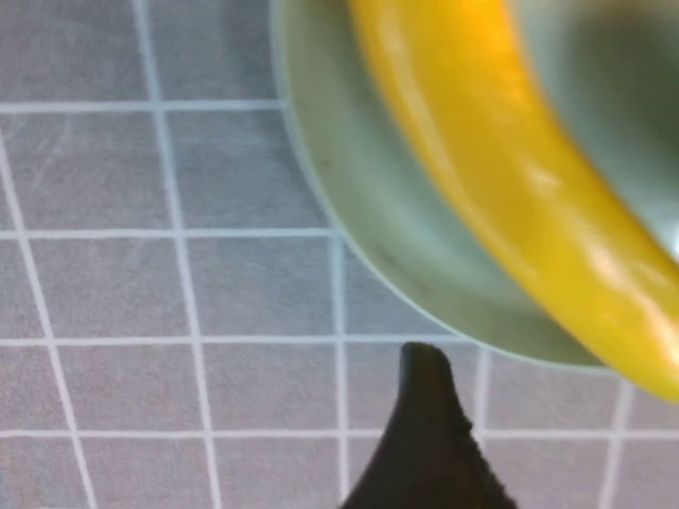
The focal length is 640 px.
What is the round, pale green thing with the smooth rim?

It looks like a plate or a shallow dish.

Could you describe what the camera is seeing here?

A shiny yellow banana, possibly a toy one, rests on a pale green round dish. The dish sits on a grey surface marked with a grid of white lines. A blurry dark shape, probably part of the gripper, pokes in from the bottom edge.

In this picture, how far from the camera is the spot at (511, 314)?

18.7 cm

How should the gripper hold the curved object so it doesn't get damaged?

Gently, around its middle

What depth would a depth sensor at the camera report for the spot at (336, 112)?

17.1 cm

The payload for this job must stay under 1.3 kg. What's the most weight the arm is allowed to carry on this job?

Under 1.3 kg

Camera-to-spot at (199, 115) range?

18.4 cm

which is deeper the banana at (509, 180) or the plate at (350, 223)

the plate

